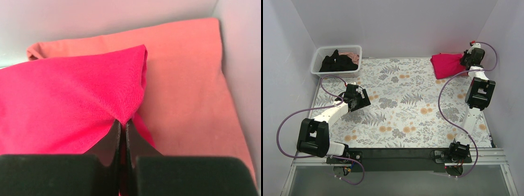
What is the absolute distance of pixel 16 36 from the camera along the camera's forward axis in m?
0.244

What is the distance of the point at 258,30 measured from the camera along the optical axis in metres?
0.163

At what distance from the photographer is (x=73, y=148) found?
0.510 ft

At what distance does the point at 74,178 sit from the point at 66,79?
0.172 metres

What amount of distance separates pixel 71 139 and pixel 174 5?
197mm

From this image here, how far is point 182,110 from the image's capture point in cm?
21.4

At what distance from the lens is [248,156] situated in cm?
19.7

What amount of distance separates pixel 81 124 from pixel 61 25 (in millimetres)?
147

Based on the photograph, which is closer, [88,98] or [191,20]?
[88,98]

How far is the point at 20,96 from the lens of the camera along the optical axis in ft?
0.668

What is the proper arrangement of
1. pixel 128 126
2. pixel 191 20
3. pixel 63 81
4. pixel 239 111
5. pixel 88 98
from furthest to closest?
pixel 191 20
pixel 239 111
pixel 63 81
pixel 88 98
pixel 128 126

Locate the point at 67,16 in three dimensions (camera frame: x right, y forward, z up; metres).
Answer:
(-0.077, 0.222, 0.099)

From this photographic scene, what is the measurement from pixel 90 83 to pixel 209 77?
140 millimetres

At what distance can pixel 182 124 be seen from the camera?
0.692ft

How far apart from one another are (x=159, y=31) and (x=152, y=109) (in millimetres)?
105

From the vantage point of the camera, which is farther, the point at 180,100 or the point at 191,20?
the point at 191,20

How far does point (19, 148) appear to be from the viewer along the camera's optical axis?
0.582 feet

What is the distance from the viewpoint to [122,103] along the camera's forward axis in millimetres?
149

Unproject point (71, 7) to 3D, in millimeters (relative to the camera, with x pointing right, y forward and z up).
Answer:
(-68, 211, 104)

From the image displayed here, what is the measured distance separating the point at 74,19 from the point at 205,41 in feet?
0.546

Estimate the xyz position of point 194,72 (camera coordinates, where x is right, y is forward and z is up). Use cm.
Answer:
(7.7, 22.4, 3.1)

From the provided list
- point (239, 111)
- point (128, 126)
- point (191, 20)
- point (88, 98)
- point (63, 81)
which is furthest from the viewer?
point (191, 20)

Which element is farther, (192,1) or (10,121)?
(192,1)
